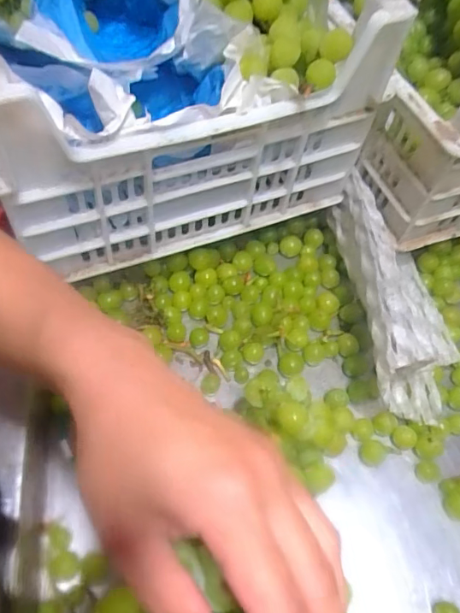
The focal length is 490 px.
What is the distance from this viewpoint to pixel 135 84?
0.549 metres

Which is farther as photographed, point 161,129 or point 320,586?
point 161,129

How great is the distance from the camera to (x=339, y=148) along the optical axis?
52.5 cm

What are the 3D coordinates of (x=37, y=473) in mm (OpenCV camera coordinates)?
(-194, 167, 468)

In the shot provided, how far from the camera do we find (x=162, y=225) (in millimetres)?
502

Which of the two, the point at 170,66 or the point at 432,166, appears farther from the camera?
the point at 170,66

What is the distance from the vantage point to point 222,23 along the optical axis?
0.483m

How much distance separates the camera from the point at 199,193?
0.491m

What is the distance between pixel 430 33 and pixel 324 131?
0.247m

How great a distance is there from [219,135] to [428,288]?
341 millimetres

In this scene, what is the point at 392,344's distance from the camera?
1.543 ft

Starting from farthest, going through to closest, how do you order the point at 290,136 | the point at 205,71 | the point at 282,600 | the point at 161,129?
the point at 205,71 → the point at 290,136 → the point at 161,129 → the point at 282,600

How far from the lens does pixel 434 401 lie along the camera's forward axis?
0.542 metres

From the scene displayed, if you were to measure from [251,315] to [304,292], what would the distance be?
0.080 meters

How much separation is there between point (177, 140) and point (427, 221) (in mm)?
295

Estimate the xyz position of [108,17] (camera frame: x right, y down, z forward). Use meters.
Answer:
(-0.183, -0.429, 0.718)

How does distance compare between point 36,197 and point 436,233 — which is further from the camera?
point 436,233

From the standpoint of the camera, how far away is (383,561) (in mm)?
478

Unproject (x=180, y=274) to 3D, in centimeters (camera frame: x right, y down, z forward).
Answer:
(-6.3, -4.0, 60.3)

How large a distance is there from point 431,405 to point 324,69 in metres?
0.354

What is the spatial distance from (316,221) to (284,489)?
0.538 m

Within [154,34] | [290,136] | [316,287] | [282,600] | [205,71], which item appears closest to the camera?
[282,600]

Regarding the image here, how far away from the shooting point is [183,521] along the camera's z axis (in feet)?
0.537
